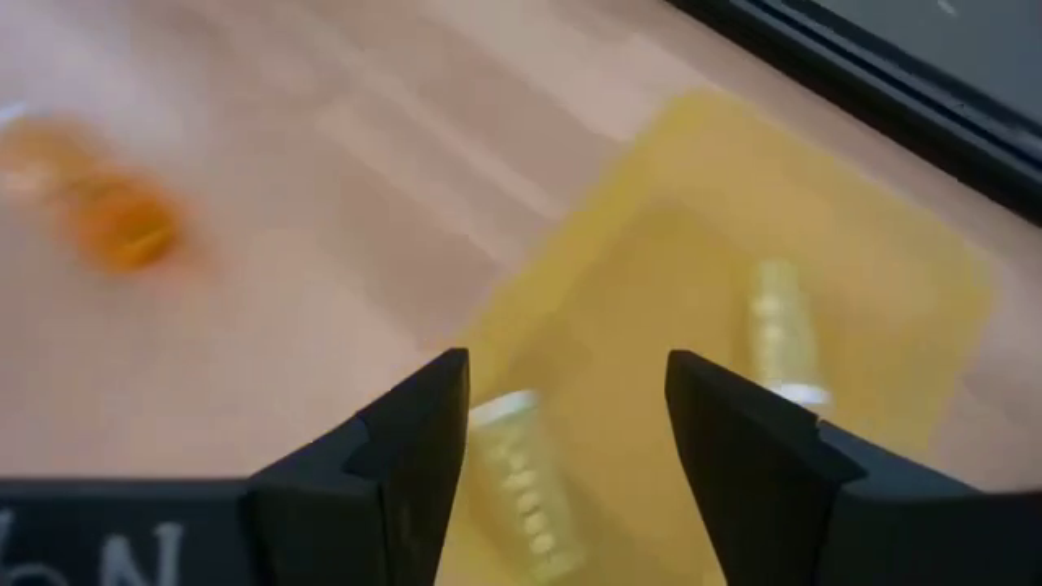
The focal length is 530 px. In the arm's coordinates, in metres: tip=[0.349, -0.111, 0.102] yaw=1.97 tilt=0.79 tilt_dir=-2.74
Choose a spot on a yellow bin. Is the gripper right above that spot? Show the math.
Yellow bin: at (700, 212)
Going straight down, the gripper lands at: (547, 455)
Offset right in the picture ≈ 0.076 m
Offset up in the picture ≈ 0.113 m
Picture right, in the arm's axes = (cos(yaw), sin(yaw)) = (cos(1.97), sin(1.97)) = (-0.389, 0.921)
Picture up, in the arm's axes = (-sin(yaw), cos(yaw)) = (-0.921, -0.389)
Move = offset right × picture right + offset up × picture up = 0.076 × (-0.389, 0.921) + 0.113 × (-0.921, -0.389) = (-0.134, 0.026) m
Goal = tip + move = (0.349, -0.111) + (-0.134, 0.026) = (0.215, -0.085) m
Length of the move = √((-0.134)² + 0.026²) = 0.136 m
Lined up (within 0.02 m)? 0.136 ≥ 0.02, so no
